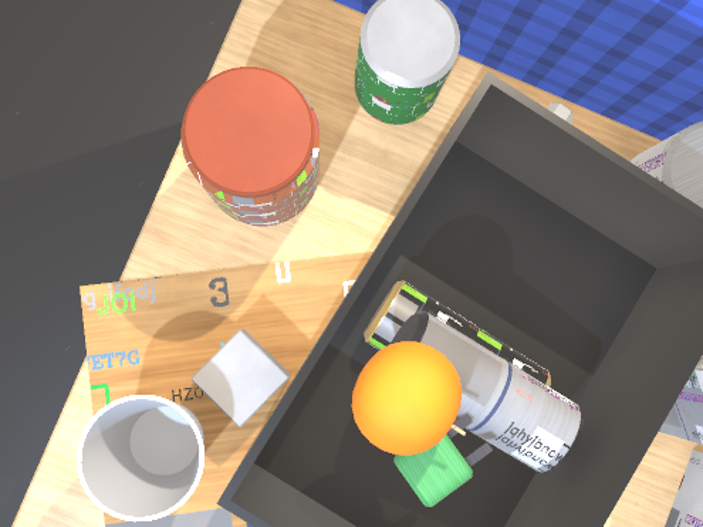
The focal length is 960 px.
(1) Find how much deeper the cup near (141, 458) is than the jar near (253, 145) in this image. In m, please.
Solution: 0.13 m.
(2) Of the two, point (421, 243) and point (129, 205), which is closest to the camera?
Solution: Point (421, 243).
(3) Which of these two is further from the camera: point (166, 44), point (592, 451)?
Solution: Point (166, 44).
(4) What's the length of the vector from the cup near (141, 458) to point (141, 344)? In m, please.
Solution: 0.08 m.
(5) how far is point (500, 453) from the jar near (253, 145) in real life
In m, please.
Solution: 0.31 m.
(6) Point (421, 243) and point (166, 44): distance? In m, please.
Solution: 1.07 m.
